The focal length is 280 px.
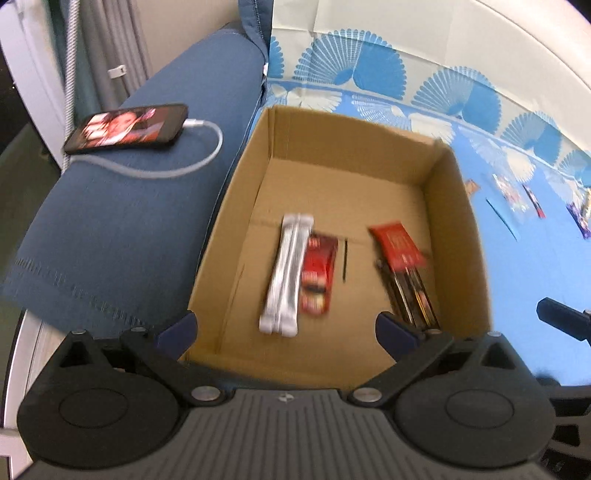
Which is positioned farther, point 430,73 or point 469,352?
point 430,73

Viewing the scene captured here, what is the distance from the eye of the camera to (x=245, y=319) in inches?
11.88

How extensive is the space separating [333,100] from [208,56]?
1.020 ft

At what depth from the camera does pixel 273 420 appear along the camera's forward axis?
0.167 feet

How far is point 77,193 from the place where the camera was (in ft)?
0.714

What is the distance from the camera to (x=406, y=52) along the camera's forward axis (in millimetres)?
472

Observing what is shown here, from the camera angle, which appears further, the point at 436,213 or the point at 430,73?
the point at 430,73

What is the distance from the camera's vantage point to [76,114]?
0.532 meters

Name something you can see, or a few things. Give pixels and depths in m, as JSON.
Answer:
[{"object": "phone", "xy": [127, 127], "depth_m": 0.257}, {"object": "cardboard box", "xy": [454, 236], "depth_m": 0.310}, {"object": "glossy red packet", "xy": [320, 273], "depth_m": 0.331}, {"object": "small red square pouch", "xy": [397, 246], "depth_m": 0.347}, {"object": "woven navy armrest", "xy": [122, 229], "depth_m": 0.220}, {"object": "long crinkled silver foil sachet", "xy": [286, 273], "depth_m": 0.312}]

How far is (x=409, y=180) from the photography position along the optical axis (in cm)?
41.7

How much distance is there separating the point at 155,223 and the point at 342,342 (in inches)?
9.33

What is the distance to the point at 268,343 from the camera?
11.40 inches

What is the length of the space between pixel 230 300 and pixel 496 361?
0.917 feet

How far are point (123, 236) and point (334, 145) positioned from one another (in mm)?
317

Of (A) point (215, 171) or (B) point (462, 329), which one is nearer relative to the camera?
(B) point (462, 329)

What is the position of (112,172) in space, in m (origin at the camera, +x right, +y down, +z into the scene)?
(-0.183, -0.076, 0.235)

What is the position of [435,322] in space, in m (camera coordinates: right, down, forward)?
(0.177, 0.092, 0.290)

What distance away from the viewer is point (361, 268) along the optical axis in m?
0.348
